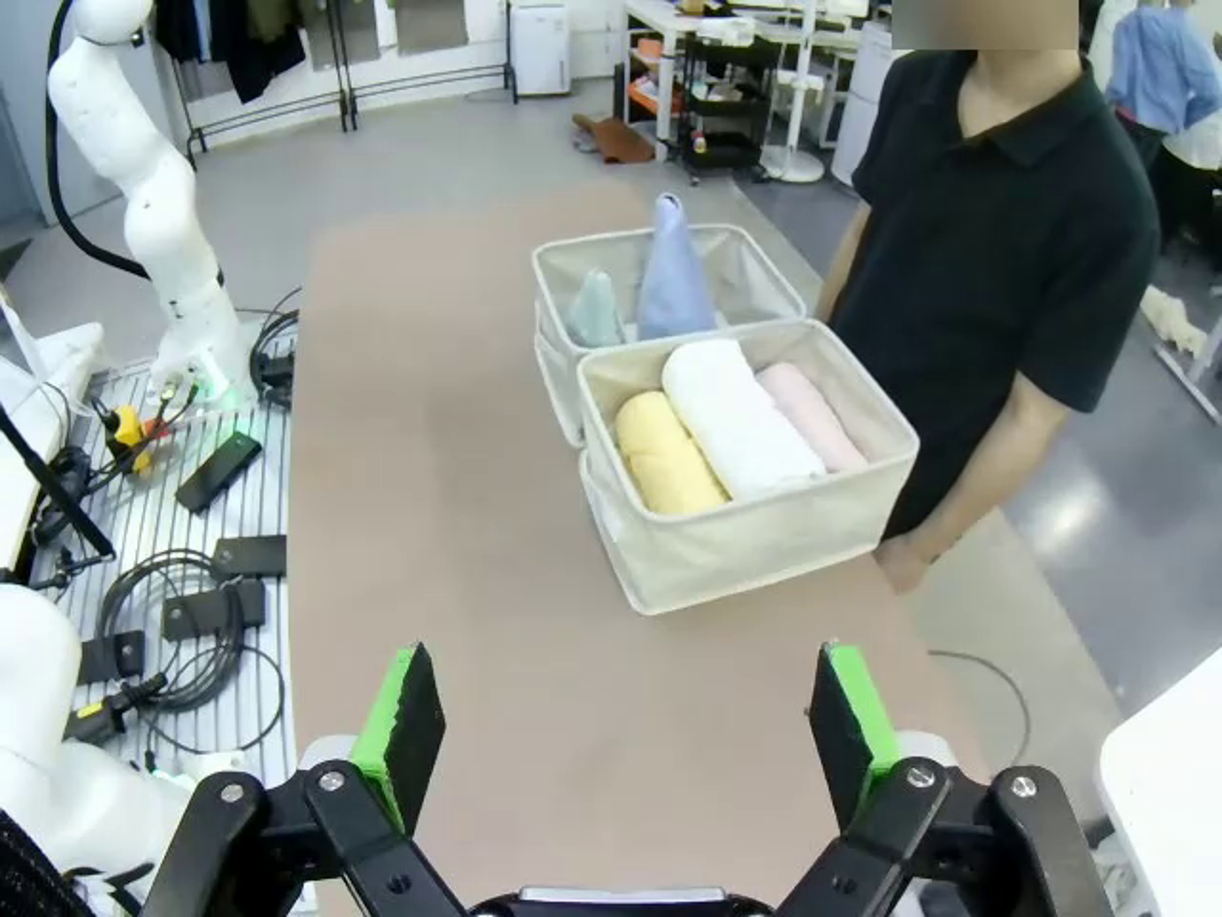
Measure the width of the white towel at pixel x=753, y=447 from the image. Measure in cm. 8.2
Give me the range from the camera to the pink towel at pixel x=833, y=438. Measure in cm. 70.3
